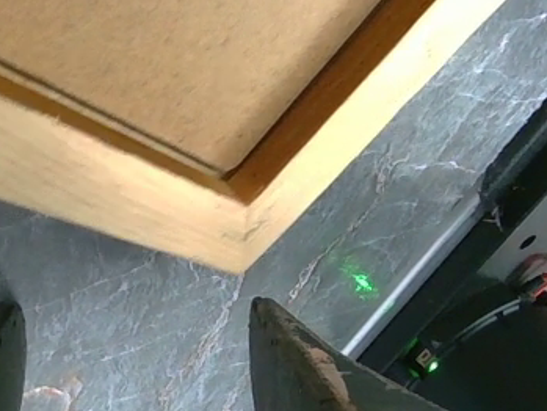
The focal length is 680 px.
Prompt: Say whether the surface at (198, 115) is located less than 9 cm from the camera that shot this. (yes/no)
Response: no

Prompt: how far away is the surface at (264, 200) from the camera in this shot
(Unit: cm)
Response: 12.8 cm

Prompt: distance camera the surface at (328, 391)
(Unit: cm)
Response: 9.3 cm

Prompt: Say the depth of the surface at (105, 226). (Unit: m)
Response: 0.113 m

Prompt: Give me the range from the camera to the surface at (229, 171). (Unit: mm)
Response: 130 mm

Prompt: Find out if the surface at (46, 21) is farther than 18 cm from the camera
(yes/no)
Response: no

